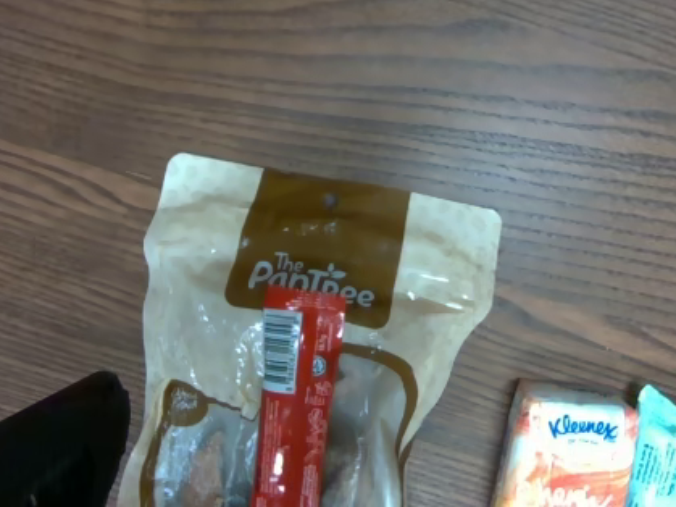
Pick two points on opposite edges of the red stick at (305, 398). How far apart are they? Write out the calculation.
Actual size ≈ 2.7 cm
Opposite edges: (261, 396), (329, 400)
Size in the image = sqrt((329 - 261)^2 + (400 - 396)^2) = 68 px
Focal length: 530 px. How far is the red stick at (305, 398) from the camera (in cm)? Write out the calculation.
Depth = focal length * actual size / size in the image = 530 * 2.7 / 68 = 21.0 cm
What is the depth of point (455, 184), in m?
0.246
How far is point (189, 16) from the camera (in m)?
0.241
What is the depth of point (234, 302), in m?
0.217
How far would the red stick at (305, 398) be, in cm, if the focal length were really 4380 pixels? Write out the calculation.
Depth = focal length * actual size / size in the image = 4380 * 2.7 / 68 = 173.9 cm
